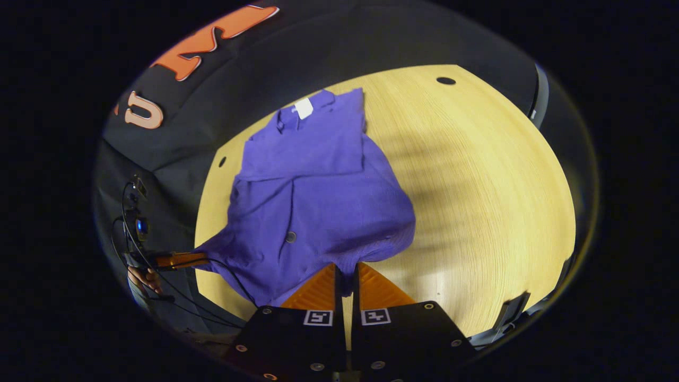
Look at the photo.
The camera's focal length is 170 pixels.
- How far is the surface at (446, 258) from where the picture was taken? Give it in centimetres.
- 17.4 cm
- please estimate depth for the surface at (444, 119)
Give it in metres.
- 0.256 m
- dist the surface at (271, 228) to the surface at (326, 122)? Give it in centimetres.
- 28.4 cm
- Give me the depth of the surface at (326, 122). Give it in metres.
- 0.357 m
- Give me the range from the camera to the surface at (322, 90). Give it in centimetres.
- 42.6 cm
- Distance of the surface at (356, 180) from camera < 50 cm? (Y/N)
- Y
